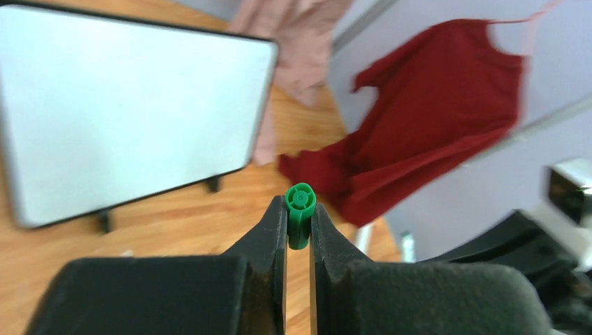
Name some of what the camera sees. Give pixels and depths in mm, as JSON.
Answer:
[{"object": "cap", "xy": [300, 201], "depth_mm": 118}]

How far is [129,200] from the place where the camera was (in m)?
0.363

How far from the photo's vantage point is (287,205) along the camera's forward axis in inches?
4.65

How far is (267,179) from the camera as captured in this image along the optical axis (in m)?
0.574

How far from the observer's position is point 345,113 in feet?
2.931

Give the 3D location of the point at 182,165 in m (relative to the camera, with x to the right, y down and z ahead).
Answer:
(-0.149, -0.002, 0.400)

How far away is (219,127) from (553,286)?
1.259ft

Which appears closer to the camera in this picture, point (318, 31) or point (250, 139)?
point (250, 139)

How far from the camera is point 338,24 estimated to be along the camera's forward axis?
0.889 m

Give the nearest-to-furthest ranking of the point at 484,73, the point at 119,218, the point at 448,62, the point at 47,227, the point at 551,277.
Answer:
the point at 551,277 < the point at 47,227 < the point at 119,218 < the point at 484,73 < the point at 448,62

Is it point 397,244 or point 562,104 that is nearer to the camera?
point 562,104

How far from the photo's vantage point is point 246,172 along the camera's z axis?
546 millimetres

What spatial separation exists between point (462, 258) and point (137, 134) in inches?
13.34

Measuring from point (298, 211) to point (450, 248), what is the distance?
2.570 ft

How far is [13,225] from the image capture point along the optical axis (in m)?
0.306

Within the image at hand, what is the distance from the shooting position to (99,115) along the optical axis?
11.34 inches

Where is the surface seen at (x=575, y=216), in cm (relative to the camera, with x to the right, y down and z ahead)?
(21.2, 3.7, 22.2)

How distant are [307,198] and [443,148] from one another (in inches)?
13.98
